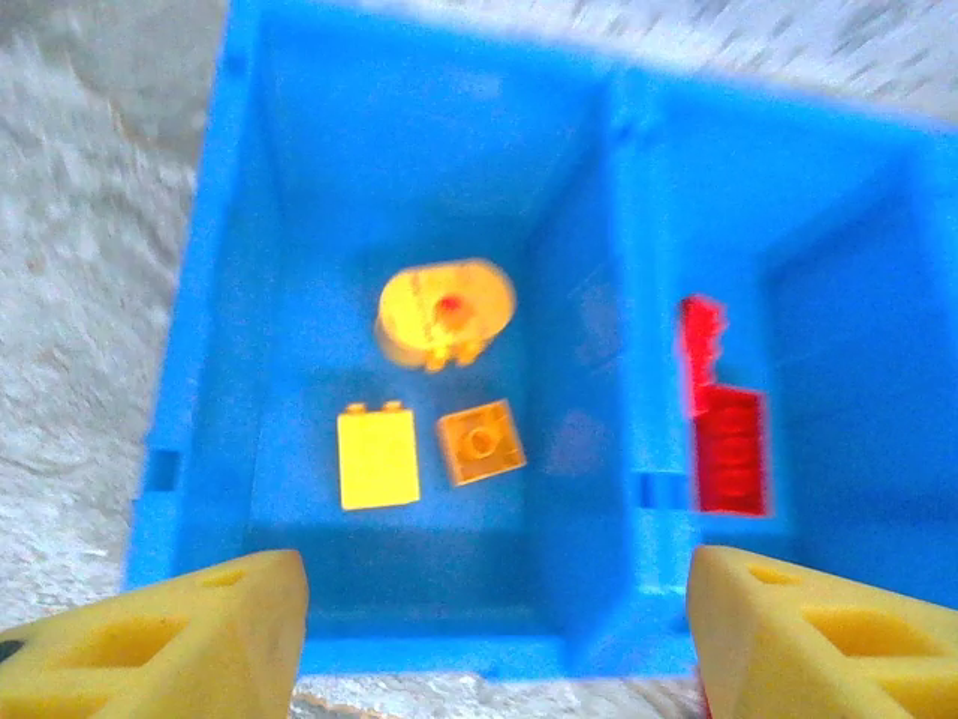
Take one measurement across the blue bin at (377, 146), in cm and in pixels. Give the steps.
Physical span ≈ 23.7 cm
Opposite edges: (522, 675), (639, 69)
Span in pixels = sqrt((639 - 522)^2 + (675 - 69)^2) = 617 px
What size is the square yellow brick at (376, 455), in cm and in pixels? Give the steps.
Physical span ≈ 3.9 cm
Opposite edges: (373, 412), (381, 506)
Span in pixels = sqrt((381 - 373)^2 + (506 - 412)^2) = 94 px
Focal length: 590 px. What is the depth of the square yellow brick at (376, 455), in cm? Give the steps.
Distance from the camera = focal length * physical span / span in pixels = 590 * 3.9 / 94 = 24.5 cm
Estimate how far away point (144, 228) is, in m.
0.28
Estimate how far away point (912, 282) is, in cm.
25.4
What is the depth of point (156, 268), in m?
0.28
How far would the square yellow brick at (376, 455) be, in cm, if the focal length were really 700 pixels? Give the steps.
Distance from the camera = focal length * physical span / span in pixels = 700 * 3.9 / 94 = 29.0 cm
